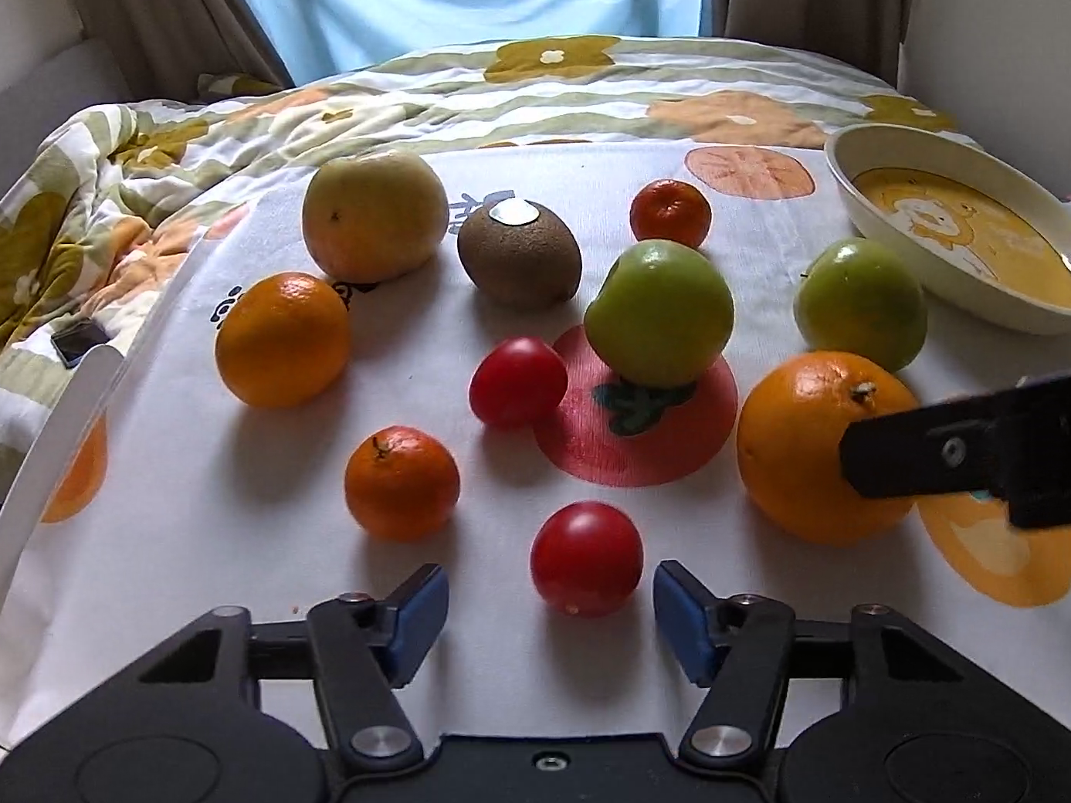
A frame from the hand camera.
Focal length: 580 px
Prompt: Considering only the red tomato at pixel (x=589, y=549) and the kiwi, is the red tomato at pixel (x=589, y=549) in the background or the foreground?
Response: the foreground

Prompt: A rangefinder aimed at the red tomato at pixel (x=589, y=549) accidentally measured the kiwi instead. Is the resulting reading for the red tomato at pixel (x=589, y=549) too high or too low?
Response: too high

